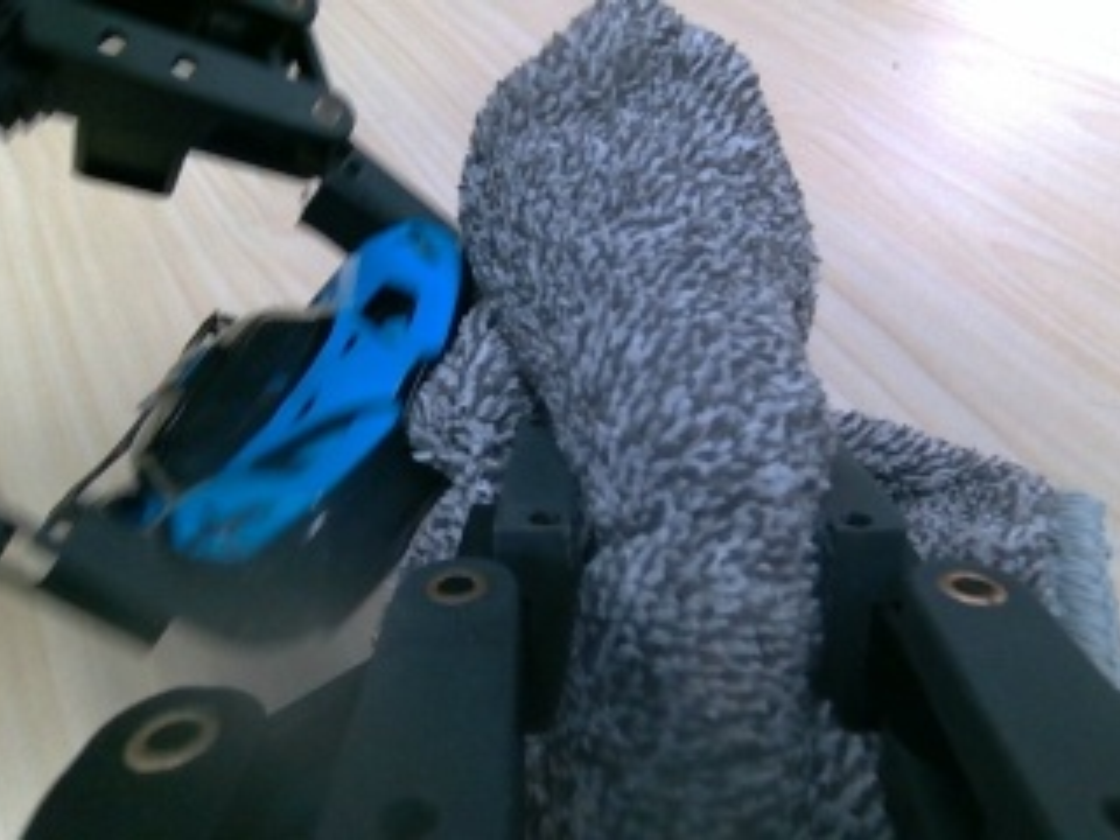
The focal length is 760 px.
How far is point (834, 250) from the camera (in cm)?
25.5
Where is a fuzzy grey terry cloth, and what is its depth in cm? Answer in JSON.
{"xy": [656, 351], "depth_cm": 8.0}
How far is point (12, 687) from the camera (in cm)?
22.4
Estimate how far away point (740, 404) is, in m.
0.08
